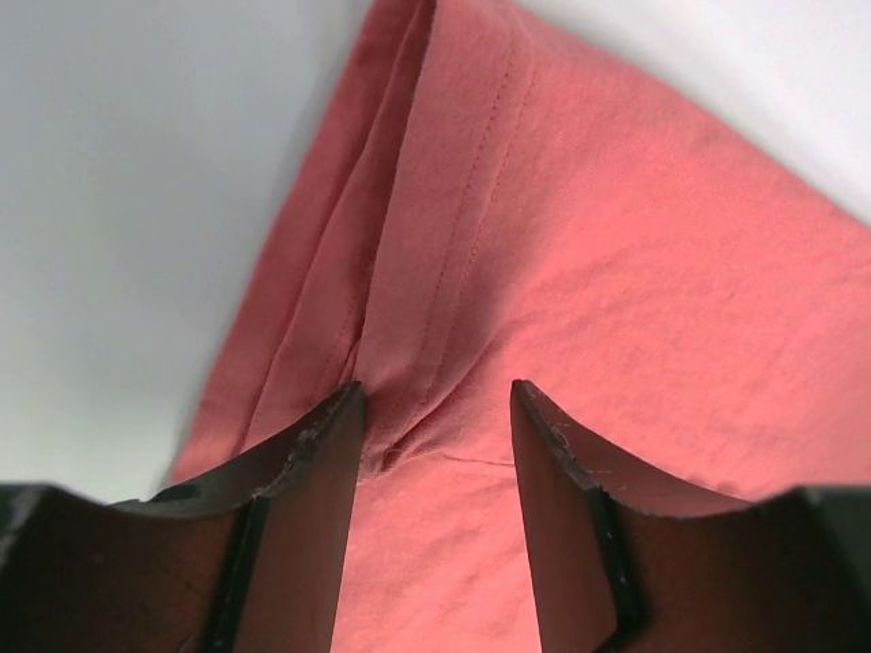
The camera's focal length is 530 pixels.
Question: How far are the fingers' ends from the shirt at (613, 246)? Give it in centimetres.
Answer: 7.1

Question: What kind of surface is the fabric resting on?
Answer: It is resting on a plain, pale surface.

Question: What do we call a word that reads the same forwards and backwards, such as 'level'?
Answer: It is called a palindrome.

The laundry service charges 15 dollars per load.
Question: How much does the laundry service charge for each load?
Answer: It charges 15 dollars per load.

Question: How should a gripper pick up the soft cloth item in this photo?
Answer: Pinch a fold gently and lift slowly.

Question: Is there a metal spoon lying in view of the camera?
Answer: No, there isn't.

